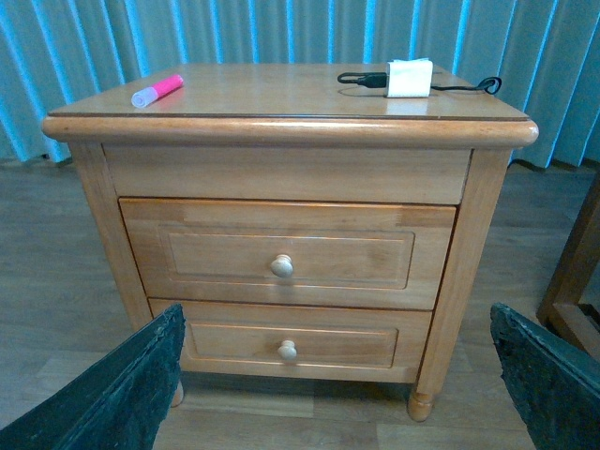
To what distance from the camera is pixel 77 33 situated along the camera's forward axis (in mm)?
1290

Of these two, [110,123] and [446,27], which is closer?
[110,123]

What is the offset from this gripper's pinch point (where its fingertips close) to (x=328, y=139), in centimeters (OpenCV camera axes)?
(1.8, -10.7, 24.8)

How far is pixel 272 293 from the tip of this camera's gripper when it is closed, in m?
0.376

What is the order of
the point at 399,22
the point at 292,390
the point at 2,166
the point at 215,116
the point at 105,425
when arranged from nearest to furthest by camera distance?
the point at 105,425 → the point at 215,116 → the point at 292,390 → the point at 399,22 → the point at 2,166

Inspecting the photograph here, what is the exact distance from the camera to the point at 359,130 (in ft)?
1.125

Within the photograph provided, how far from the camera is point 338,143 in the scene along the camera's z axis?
35.2cm

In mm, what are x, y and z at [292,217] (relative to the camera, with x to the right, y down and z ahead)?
(-8, -14, 407)

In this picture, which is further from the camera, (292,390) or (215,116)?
(292,390)

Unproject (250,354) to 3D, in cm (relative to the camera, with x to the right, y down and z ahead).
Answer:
(-7.2, 18.1, 53.7)

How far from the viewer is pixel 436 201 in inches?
15.15

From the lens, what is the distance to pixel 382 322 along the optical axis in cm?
48.2

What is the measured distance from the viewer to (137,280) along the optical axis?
18.69 inches

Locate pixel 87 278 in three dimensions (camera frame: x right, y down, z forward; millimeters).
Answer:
(-541, 126, 941)

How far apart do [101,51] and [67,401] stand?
1.573 meters

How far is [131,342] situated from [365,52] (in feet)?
4.542

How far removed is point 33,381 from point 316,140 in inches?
28.21

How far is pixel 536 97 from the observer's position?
1.400 m

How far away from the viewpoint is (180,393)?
63.2 cm

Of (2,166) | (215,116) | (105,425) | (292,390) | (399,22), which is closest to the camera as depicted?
(105,425)

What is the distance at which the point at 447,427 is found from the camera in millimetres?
595

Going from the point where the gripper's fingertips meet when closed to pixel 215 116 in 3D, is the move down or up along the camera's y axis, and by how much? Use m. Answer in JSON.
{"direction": "up", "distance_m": 0.130}

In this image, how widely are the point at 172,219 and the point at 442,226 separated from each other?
0.980ft

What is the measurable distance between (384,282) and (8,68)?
1.684 m

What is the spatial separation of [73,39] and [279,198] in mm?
1365

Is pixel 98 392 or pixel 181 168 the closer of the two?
pixel 98 392

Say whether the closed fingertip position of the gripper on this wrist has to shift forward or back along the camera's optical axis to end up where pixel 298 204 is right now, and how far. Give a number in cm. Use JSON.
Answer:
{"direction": "forward", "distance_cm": 29.8}
